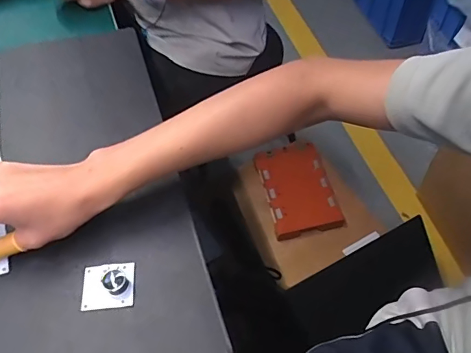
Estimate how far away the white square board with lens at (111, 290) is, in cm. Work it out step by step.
Opposite edges: (82, 287), (134, 287)
Actual size ≈ 4.9 cm
Size in pixels = 134 - 82 = 52 px
Focal length ≈ 440 px
Distance from the camera = focal length · actual size / size in pixels = 440 · 4.9 / 52 = 41.5 cm
